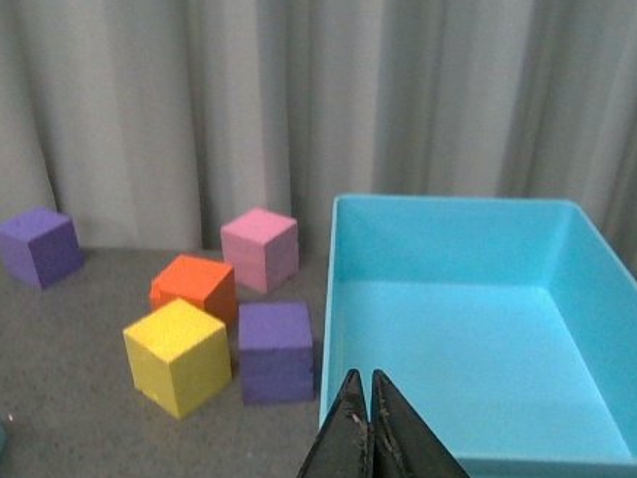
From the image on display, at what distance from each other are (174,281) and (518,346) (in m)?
0.324

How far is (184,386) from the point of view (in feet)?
1.479

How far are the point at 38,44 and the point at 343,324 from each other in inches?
17.38

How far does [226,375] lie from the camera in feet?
1.604

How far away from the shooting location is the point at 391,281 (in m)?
0.641

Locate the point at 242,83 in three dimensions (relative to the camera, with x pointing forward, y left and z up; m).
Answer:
(0.613, 0.080, 0.163)

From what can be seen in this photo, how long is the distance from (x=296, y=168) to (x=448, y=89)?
19.3cm

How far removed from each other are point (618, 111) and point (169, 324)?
500 millimetres

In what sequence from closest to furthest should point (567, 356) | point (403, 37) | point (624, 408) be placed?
1. point (624, 408)
2. point (567, 356)
3. point (403, 37)

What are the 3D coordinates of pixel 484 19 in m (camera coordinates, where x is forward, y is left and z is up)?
(0.606, -0.171, 0.226)

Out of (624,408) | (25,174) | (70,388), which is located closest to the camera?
(624,408)

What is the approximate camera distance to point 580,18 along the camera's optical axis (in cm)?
61.4

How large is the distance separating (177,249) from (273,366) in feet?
0.970

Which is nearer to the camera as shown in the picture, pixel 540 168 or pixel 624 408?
pixel 624 408

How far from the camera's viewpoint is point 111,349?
538 millimetres

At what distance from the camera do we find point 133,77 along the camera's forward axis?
1.987ft

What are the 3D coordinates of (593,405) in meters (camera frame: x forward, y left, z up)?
(0.478, -0.227, -0.138)

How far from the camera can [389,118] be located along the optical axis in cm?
63.8

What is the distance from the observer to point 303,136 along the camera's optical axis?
0.674 meters

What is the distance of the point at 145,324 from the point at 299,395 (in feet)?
0.456

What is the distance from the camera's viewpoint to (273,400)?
0.475m

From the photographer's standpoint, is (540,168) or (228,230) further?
(540,168)

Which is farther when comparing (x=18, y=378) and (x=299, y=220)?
(x=299, y=220)
